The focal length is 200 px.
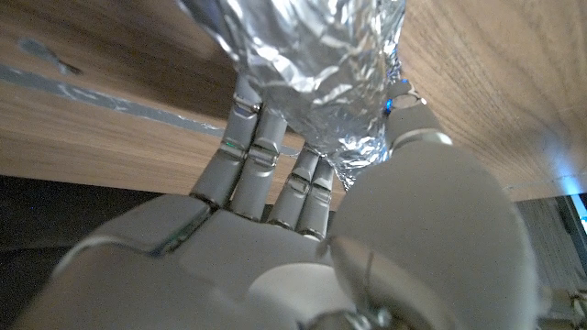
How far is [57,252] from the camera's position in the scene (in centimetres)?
28.9

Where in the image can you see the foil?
(315, 63)

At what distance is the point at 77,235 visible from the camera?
0.306m

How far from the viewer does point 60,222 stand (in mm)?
300
